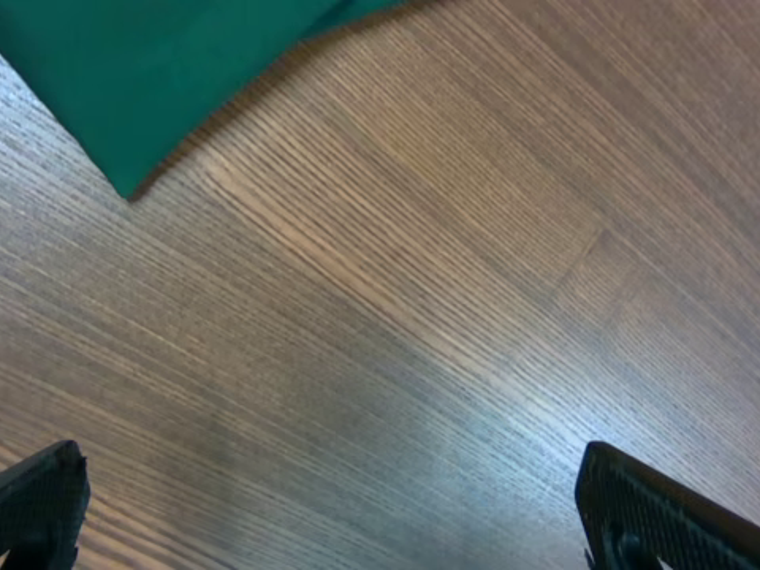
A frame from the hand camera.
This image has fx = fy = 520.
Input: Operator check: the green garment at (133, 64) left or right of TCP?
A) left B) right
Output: A
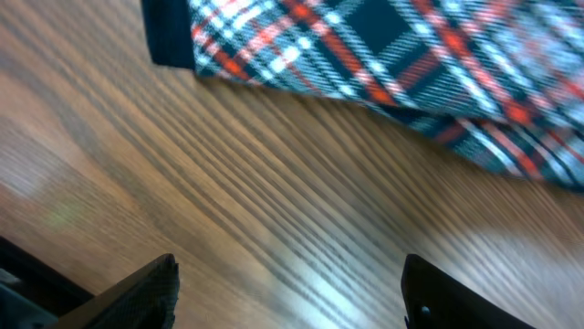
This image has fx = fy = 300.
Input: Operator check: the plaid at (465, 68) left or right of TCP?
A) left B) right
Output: B
